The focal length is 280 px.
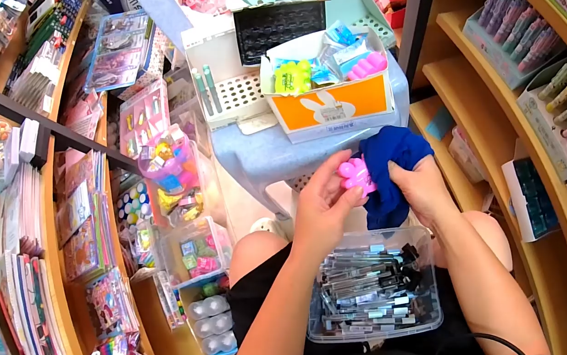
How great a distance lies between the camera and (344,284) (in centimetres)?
41.2

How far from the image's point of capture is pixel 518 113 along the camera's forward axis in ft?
1.113

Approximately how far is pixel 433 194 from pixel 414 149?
0.193ft

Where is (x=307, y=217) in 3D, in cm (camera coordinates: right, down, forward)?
(2.7, 4.5, 32.1)

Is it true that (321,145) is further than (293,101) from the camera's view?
Yes

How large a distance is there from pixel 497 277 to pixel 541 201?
14.17 inches

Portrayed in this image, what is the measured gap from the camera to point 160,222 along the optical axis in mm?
877

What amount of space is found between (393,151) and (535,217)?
0.394 metres

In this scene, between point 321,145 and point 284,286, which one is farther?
point 321,145

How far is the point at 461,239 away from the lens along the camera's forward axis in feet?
0.864

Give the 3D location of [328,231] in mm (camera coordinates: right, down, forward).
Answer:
(50, 61, 310)

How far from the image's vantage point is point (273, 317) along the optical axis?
0.979ft

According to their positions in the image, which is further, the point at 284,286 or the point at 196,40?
the point at 196,40

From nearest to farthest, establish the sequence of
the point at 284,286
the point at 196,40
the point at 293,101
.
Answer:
the point at 284,286
the point at 293,101
the point at 196,40

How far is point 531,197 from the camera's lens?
1.331ft

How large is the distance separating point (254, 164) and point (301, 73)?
174mm

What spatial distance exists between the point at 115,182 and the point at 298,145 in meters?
0.881

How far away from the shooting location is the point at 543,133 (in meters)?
0.296

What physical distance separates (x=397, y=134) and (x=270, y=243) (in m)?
0.227

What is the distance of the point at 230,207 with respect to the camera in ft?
3.197

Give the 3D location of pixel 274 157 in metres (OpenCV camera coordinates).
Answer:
(-0.015, -0.033, 0.469)

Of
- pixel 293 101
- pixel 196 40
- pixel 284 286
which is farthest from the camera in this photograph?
pixel 196 40

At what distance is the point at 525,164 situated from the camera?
0.422 m
